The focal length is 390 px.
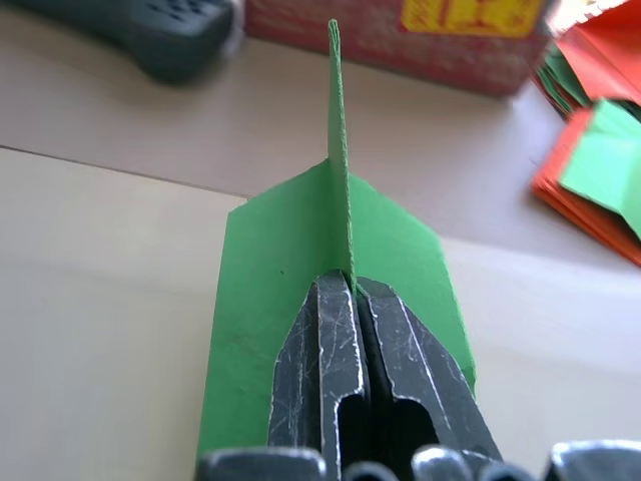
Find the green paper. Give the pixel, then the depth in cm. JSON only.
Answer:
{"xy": [290, 241], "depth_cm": 12.9}

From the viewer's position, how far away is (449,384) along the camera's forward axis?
2.42 inches

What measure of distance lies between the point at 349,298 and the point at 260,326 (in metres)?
0.043

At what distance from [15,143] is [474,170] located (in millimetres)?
277

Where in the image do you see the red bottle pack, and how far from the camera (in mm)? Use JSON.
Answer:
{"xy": [401, 41], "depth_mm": 293}

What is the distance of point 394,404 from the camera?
5.8 cm

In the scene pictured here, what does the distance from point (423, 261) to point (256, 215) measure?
0.199 feet

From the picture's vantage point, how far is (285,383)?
6.4 cm

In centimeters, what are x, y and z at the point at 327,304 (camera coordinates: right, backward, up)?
(0.1, -7.5, -1.3)

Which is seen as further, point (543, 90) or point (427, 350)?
point (543, 90)

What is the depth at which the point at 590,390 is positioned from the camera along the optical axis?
180 millimetres

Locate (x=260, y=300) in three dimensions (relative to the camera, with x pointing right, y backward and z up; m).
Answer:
(-0.018, -0.117, -0.018)

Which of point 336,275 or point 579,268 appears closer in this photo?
point 336,275

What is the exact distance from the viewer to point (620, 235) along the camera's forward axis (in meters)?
0.232

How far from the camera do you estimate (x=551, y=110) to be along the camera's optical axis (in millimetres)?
343

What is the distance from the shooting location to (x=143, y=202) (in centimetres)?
20.8

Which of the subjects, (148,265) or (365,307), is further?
(148,265)

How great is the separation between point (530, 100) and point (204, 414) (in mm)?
367

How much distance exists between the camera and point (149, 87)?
0.850ft

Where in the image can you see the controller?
(151, 34)
